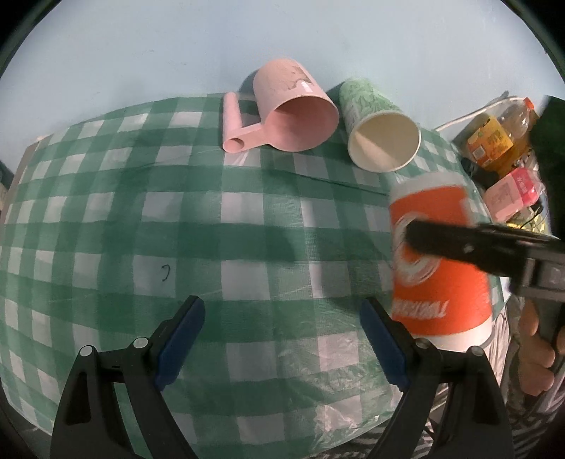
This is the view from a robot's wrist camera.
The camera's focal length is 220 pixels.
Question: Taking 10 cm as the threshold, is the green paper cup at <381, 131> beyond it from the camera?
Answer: Yes

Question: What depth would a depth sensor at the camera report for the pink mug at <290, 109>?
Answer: ~21.2 cm

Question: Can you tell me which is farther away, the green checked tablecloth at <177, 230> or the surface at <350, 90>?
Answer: The surface at <350, 90>

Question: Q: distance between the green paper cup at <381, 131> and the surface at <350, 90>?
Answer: ~6.6 cm

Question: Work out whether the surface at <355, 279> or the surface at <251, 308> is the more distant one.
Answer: The surface at <355, 279>

